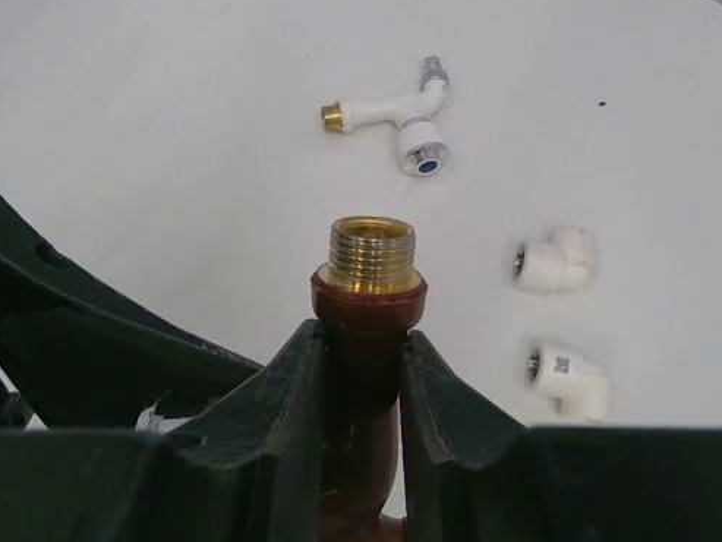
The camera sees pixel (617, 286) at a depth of 0.44 m.
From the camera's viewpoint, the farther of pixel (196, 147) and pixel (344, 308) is pixel (196, 147).
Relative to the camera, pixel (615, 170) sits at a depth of 0.47 m.
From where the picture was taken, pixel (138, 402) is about 0.17 m away.
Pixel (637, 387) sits 0.42 m from the camera.
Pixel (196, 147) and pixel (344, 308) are 0.37 m apart.
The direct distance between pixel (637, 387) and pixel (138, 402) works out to 0.37 m.
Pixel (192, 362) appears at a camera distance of 0.16 m.
